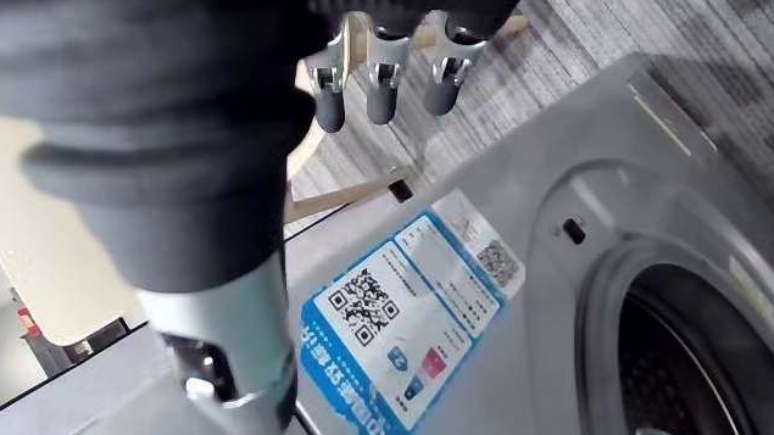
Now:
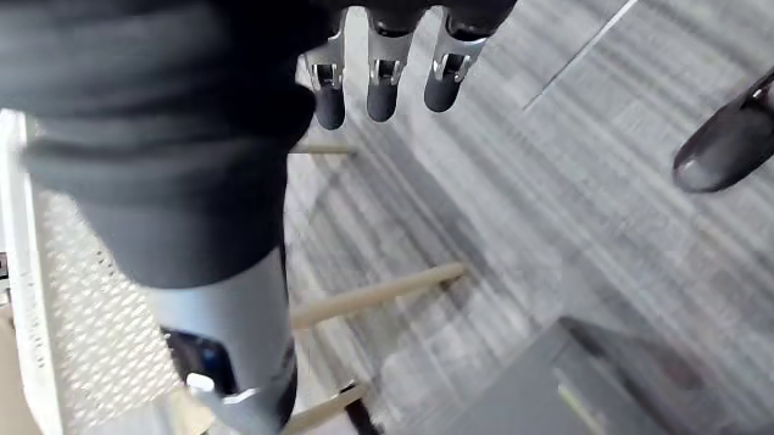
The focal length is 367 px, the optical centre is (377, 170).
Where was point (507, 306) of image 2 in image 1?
[569, 55]
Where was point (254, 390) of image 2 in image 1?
on the gripper
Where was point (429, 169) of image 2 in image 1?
out of view
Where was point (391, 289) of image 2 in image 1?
hidden
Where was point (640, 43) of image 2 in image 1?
out of view
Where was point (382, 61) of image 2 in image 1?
on the gripper
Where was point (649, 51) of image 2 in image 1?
out of view
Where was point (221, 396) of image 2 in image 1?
on the gripper
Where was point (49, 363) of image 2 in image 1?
hidden
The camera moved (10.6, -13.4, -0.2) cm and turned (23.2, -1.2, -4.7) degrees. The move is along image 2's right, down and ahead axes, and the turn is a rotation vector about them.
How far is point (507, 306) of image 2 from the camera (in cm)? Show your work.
Match in image 1: (569, 55)
Lens distortion: small
Corrected for the turn = (569, 55) rotated by (-23.2, 1.2, 4.7) degrees = (575, 223)
Shift in y = 223 − 306 = -83 px
Pixels from centre = 223 − 170 = 53 px
Depth = (focal length × move down − pixels from centre × move ahead) ÷ shift = (367 × (-13.4) − 53 × (-0.2)) ÷ (-83) = (-4917.8 − (-10.6)) ÷ (-83) = -4907.2 ÷ (-83) = 59.1 cm
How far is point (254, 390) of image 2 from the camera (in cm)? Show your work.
Match in image 1: it moves with the camera, so can't triangulate
Estimated depth ≈ 7.2 cm
